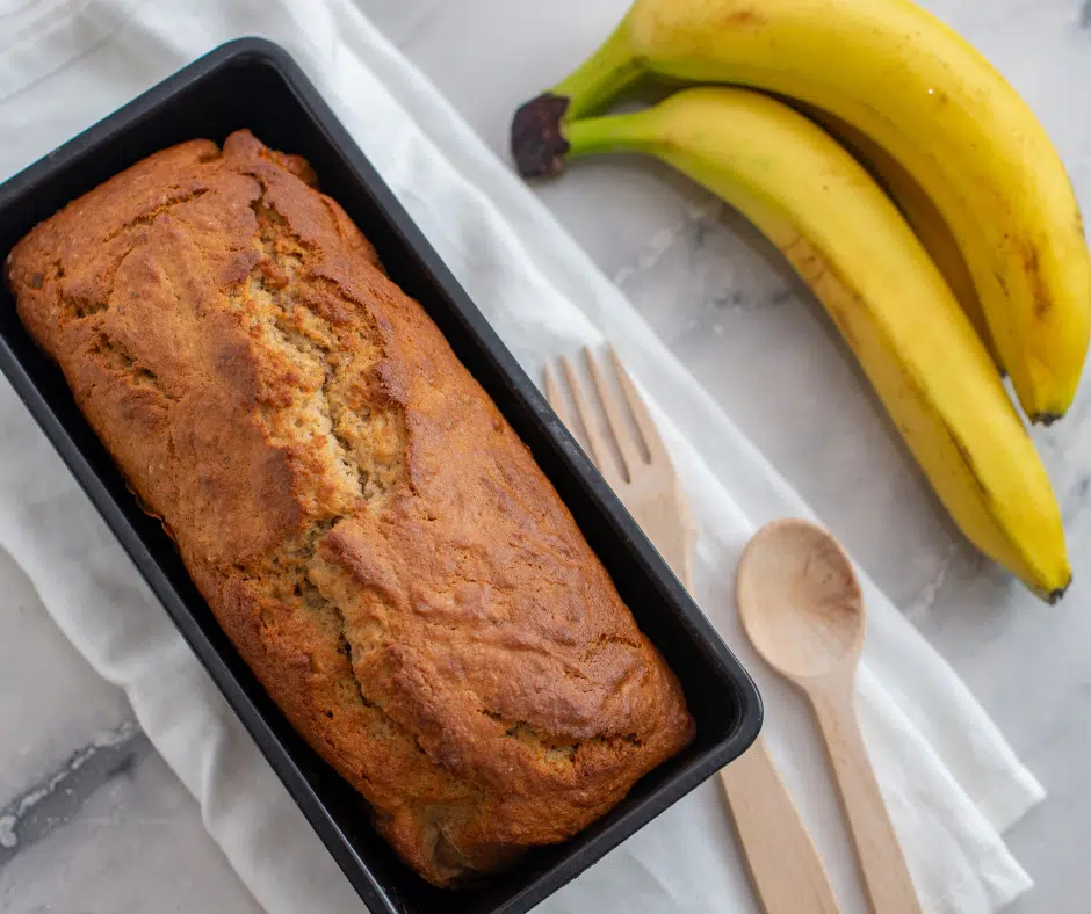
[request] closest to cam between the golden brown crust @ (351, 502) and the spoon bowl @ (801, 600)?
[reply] golden brown crust
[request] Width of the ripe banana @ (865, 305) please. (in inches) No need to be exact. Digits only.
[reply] 1
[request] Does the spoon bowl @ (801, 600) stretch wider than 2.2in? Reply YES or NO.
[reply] NO
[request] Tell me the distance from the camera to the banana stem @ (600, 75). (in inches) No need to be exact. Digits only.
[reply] 17
